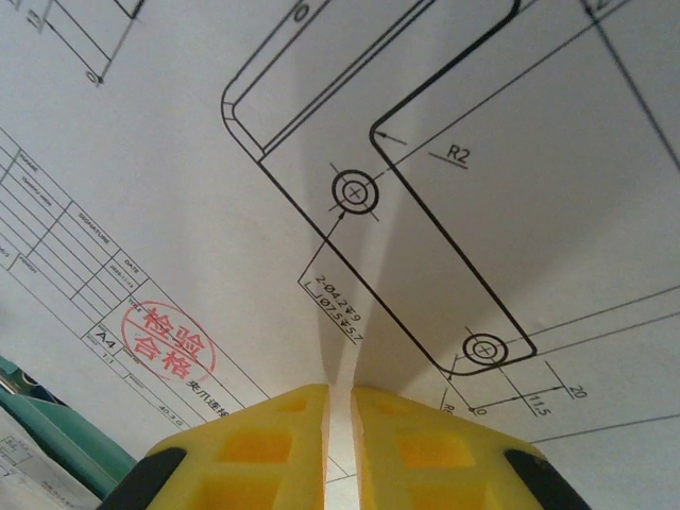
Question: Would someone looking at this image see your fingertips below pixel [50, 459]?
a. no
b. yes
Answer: a. no

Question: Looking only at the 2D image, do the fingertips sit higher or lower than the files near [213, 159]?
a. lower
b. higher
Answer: a. lower

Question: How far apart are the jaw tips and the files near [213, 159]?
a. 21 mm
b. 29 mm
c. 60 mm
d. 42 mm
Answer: c. 60 mm

